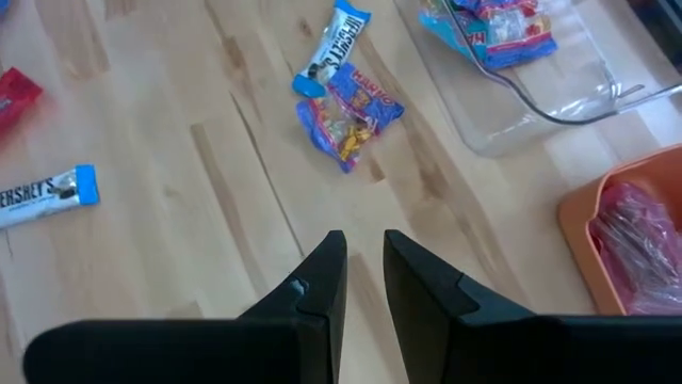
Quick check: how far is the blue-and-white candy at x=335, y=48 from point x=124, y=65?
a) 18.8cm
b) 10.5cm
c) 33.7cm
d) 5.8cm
a
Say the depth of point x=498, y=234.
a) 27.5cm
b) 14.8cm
a
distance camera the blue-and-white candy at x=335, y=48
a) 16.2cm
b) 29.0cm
b
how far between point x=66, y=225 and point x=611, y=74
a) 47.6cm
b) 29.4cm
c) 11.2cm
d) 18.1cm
a
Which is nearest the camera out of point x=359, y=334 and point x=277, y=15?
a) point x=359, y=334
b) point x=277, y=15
a
